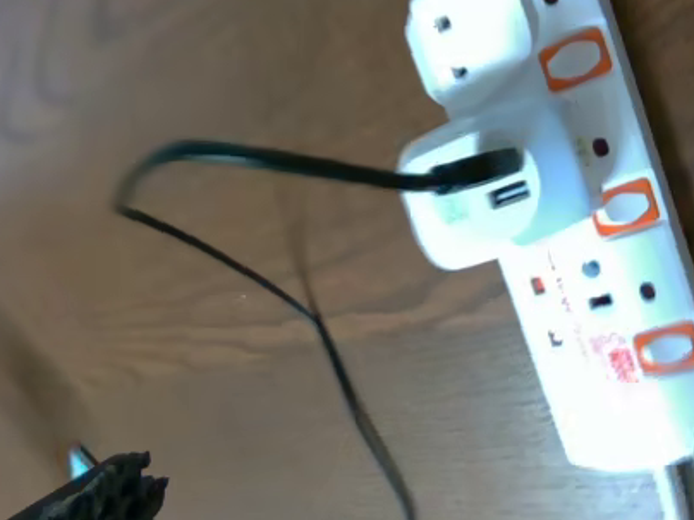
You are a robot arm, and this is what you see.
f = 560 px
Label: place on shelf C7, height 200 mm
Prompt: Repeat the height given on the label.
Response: The label gives a height of 200 mm.

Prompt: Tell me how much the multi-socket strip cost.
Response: I can't tell what the strip cost from a photo.

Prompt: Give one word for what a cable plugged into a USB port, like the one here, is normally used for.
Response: Charging

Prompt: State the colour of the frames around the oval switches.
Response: The frames around the switches are orange.

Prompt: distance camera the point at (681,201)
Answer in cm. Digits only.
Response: 20.0

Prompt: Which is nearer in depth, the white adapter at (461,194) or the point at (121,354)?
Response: white adapter at (461,194)

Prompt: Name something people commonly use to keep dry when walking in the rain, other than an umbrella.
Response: A raincoat

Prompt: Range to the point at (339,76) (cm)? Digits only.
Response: 28.2

